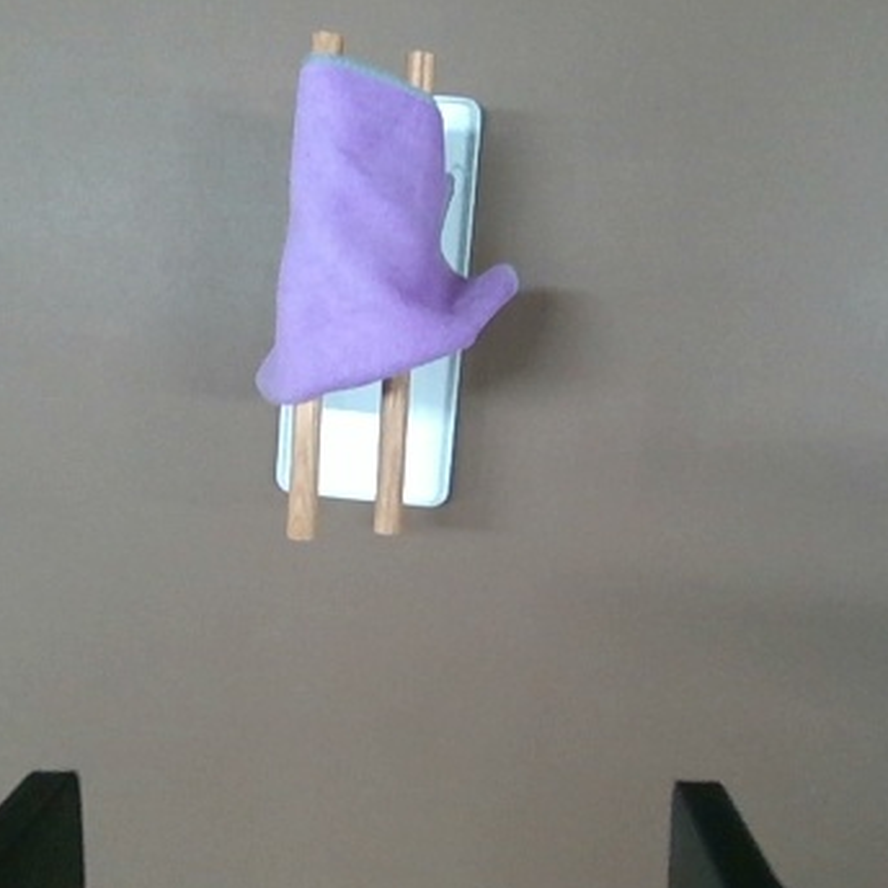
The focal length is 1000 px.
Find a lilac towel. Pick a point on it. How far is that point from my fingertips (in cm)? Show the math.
Where the fingertips would meet: at (379, 838), depth ≈ 16.4 cm
Lilac towel: at (373, 305), depth ≈ 45.4 cm
Forward = object depth − fingertip depth = 45.4 − 16.4 = 29.0 cm
Right of the fingertips ≈ -2.1 cm
Down from the fingertips ≈ -13.2 cm
Distance = √(forward² + right² + down²) = √(29.0² + (-2.1)² + (-13.2)²) = 31.9 cm
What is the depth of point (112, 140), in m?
0.602
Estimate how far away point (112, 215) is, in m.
0.608
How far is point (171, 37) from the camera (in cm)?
59.2
